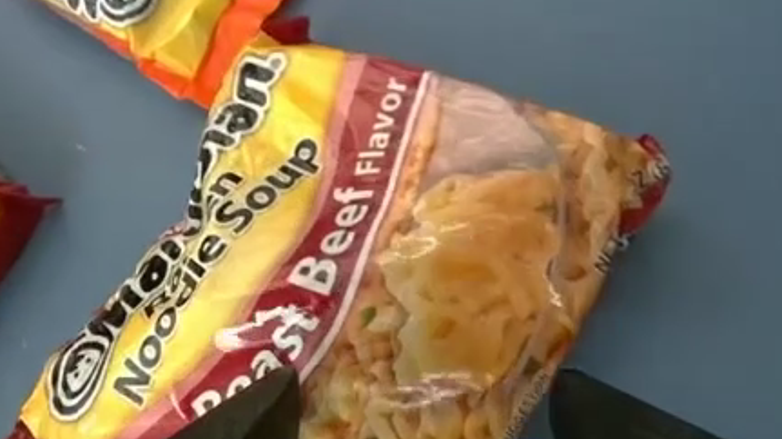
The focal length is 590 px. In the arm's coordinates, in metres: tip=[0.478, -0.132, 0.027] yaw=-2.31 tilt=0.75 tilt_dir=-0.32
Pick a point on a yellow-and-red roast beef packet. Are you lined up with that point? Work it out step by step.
Yellow-and-red roast beef packet: pixel (405, 303)
Going straight down, the gripper lands at: (427, 392)
Offset right in the picture ≈ -0.001 m
Offset up in the picture ≈ 0.015 m
Picture right, in the arm's axes = (cos(yaw), sin(yaw)) = (cos(-2.31), sin(-2.31)) = (-0.674, -0.739)
Picture up, in the arm's axes = (-sin(yaw), cos(yaw)) = (0.739, -0.674)
Move = offset right × picture right + offset up × picture up = -0.001 × (-0.674, -0.739) + 0.015 × (0.739, -0.674) = (0.012, -0.009) m
New position = tip + move = (0.478, -0.132) + (0.012, -0.009) = (0.490, -0.141) m
Distance to move = √(0.012² + (-0.009)²) = 0.015 m
Lined up (within 0.02 m)? 0.015 < 0.02, so yes
